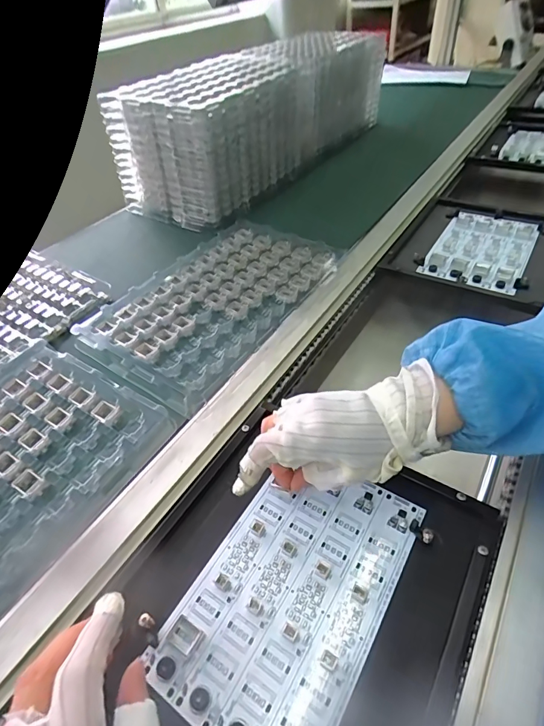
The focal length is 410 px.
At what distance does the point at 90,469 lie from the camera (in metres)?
0.369

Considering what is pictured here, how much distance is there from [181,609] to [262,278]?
1.309 feet

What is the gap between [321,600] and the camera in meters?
0.297

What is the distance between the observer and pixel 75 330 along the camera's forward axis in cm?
48.5

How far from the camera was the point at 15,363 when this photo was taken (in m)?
0.465

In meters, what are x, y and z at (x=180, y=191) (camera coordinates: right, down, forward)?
(-0.151, -0.283, 0.670)

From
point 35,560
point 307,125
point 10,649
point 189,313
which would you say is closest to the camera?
point 10,649

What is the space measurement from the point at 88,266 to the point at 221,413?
398 millimetres

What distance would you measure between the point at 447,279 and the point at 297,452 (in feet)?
1.322

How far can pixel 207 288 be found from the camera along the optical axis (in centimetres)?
54.9

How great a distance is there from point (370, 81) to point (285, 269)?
69.5 cm

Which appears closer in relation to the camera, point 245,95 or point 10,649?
point 10,649

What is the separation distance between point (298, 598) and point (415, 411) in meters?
0.162

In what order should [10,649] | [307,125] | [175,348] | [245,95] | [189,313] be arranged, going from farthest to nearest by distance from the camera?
1. [307,125]
2. [245,95]
3. [189,313]
4. [175,348]
5. [10,649]

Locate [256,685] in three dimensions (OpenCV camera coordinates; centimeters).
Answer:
(-1.0, 21.1, 26.7)

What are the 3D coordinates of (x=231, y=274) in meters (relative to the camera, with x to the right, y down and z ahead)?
(-0.057, -0.123, 0.568)

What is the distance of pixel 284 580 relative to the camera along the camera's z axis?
1.014 ft

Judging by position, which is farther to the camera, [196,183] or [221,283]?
[196,183]

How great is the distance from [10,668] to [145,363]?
27.4cm

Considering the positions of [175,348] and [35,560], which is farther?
[175,348]

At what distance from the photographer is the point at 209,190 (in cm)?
65.1

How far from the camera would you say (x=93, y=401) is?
419 millimetres

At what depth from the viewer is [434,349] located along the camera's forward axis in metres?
0.315
